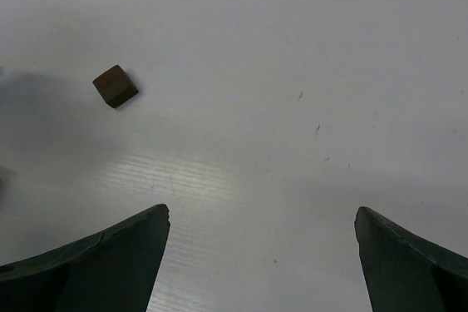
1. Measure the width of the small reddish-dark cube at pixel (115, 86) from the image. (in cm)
3.0 cm
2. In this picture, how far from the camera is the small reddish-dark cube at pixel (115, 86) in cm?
30.1 cm
